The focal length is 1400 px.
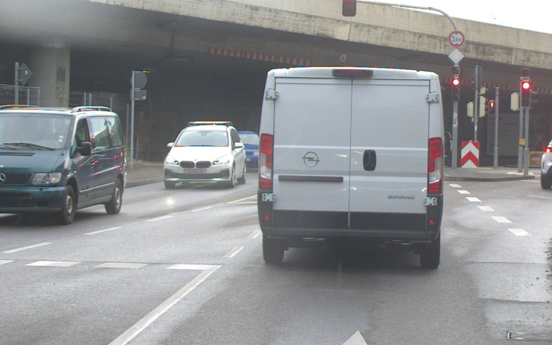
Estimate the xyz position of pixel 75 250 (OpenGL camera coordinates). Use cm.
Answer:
(-251, -97, -1760)

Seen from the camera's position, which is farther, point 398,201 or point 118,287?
point 398,201

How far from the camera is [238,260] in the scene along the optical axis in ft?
49.4

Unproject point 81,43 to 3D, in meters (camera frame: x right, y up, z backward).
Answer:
(-7.29, 4.78, -52.52)

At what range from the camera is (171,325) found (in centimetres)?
1114

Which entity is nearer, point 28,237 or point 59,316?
point 59,316

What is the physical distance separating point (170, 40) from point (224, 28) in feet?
7.76

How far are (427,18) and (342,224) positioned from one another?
47.0 meters

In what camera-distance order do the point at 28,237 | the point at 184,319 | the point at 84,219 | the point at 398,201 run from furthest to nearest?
the point at 84,219 → the point at 28,237 → the point at 398,201 → the point at 184,319

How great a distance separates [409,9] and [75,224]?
3991cm

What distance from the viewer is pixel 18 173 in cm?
2184

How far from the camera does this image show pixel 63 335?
10.8 m

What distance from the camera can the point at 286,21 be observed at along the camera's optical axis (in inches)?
2166

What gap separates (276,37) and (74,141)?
1377 inches

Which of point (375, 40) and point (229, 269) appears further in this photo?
point (375, 40)

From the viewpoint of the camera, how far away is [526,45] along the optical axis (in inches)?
2605

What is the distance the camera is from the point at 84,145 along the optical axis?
22.4m

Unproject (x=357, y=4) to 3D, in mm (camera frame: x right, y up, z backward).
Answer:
(2876, 5882, -49495)

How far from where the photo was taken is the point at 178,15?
173 ft

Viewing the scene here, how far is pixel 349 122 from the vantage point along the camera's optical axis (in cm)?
1501

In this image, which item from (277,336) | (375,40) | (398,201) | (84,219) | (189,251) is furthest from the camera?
(375,40)

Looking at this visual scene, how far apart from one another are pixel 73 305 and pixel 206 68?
53.3 meters

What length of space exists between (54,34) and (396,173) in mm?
38583
